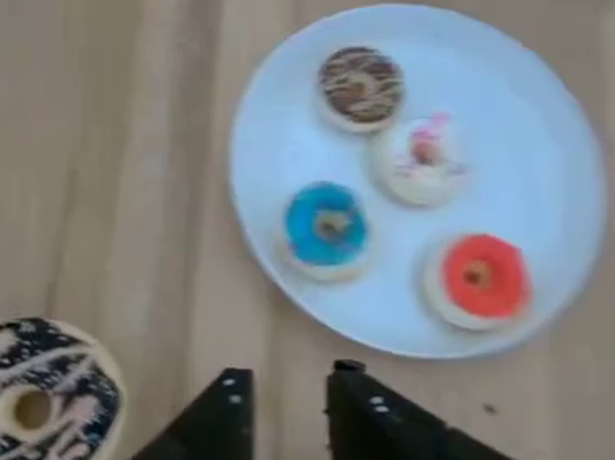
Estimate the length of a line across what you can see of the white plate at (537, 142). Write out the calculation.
Physical span ≈ 19.3 cm
Edges: (230, 181), (602, 181)
Apparent span = 602 - 230 = 372 px
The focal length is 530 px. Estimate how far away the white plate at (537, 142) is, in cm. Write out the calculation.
Distance from the camera = focal length * physical span / apparent span = 530 * 19.3 / 372 = 27.5 cm
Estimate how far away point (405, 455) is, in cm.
6.5
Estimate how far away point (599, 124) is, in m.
0.296
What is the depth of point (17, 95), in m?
0.290
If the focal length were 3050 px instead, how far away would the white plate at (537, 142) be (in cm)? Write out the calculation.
Distance from the camera = focal length * physical span / apparent span = 3050 * 19.3 / 372 = 158.2 cm
